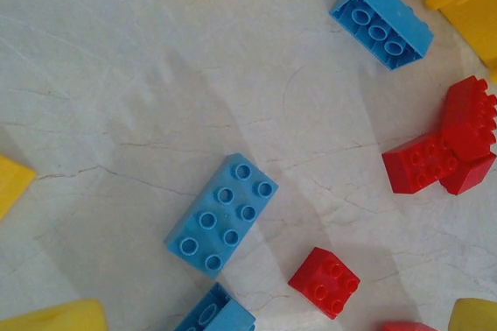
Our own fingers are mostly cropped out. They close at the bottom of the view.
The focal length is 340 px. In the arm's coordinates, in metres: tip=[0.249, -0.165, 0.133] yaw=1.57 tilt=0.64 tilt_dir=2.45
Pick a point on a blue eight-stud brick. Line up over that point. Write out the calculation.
Blue eight-stud brick: at (220, 214)
Spot straight below the gripper: (198, 258)
Error right in the picture ≈ 0.013 m
Error up in the picture ≈ 0.023 m
Picture right, in the arm's axes = (cos(yaw), sin(yaw)) = (cos(1.57), sin(1.57)) = (0.001, 1.000)
Picture up, in the arm's axes = (-sin(yaw), cos(yaw)) = (-1.000, 0.001)
Move = error right * picture right + error up * picture up = 0.013 * (0.001, 1.000) + 0.023 * (-1.000, 0.001) = (-0.023, 0.013) m
Goal = tip + move = (0.249, -0.165) + (-0.023, 0.013) = (0.226, -0.152) m
Length of the move = sqrt((-0.023)^2 + 0.013^2) = 0.026 m
Lined up to begin with (within 0.02 m)? 0.026 >= 0.02, so no
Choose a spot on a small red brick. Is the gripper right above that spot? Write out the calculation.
Small red brick: at (325, 282)
Spot straight below the gripper: (198, 258)
Error right in the picture ≈ 0.078 m
Error up in the picture ≈ -0.021 m
Picture right, in the arm's axes = (cos(yaw), sin(yaw)) = (cos(1.57), sin(1.57)) = (0.001, 1.000)
Picture up, in the arm's axes = (-sin(yaw), cos(yaw)) = (-1.000, 0.001)
Move = error right * picture right + error up * picture up = 0.078 * (0.001, 1.000) + (-0.021) * (-1.000, 0.001) = (0.021, 0.078) m
Goal = tip + move = (0.249, -0.165) + (0.021, 0.078) = (0.270, -0.087) m
Length of the move = sqrt(0.021^2 + 0.078^2) = 0.081 m
Lined up (within 0.02 m)? 0.081 >= 0.02, so no
